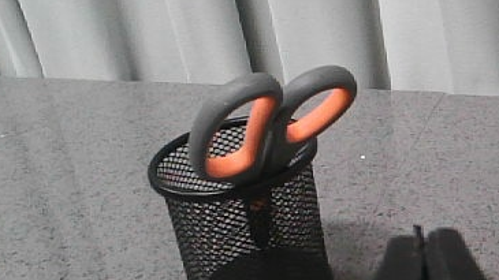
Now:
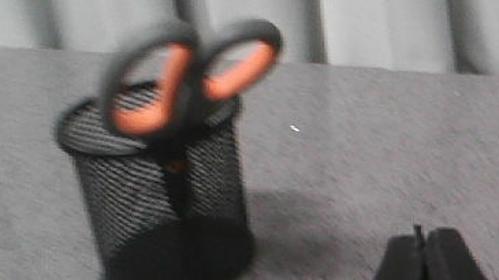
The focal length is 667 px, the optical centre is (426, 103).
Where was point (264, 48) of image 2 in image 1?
[340, 93]
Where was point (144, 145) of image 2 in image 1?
[230, 186]
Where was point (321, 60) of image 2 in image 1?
[385, 86]
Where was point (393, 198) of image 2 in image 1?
[462, 229]
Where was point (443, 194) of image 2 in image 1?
out of view
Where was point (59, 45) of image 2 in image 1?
[137, 76]
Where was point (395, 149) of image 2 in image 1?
[462, 177]
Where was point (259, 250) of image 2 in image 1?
out of view
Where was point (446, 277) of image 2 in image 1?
on the gripper
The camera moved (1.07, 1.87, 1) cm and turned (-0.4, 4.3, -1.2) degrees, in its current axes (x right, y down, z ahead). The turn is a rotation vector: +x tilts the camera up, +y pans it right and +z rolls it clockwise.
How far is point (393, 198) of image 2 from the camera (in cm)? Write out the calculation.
Same point in image 1: (462, 229)
Lens distortion: small
With the camera's turn undone = (462, 229) rotated by (0.4, -4.3, 1.2) degrees = (409, 224)
Shift in y = 224 − 198 = 26 px
Pixels from centre = 224 − 103 = 121 px
Depth = (focal length × move down − pixels from centre × move ahead) / shift = (667 × 1.87 − 121 × 1) / 26 = (1247.29 − 121) / 26 = 1126.29 / 26 = 43.3 cm
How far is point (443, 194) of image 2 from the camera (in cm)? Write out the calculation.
Same point in image 1: out of view, so can't triangulate
Depth by eye ≈ 44.3 cm
